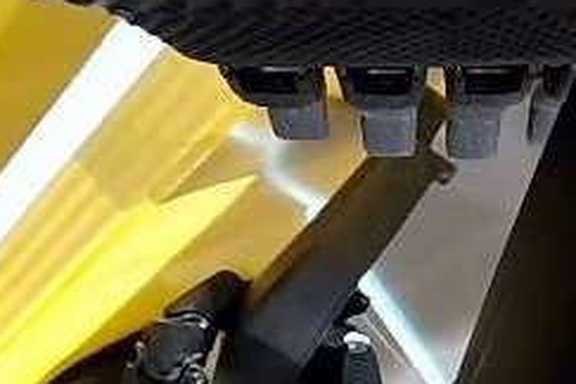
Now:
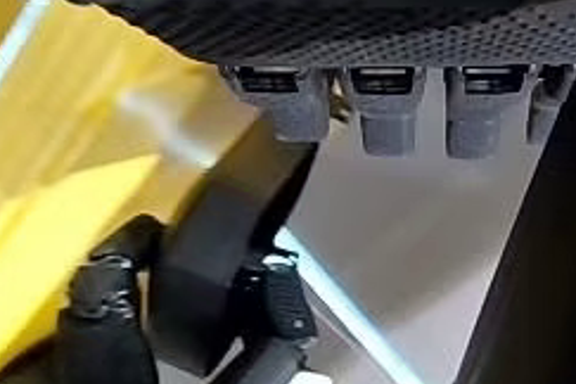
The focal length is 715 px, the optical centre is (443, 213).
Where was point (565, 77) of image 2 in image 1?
on the gripper
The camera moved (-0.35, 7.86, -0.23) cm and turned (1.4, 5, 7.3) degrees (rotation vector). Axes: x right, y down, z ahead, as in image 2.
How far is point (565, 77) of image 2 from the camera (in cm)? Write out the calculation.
Same point in image 1: it moves with the camera, so can't triangulate
Depth by eye ≈ 11.7 cm
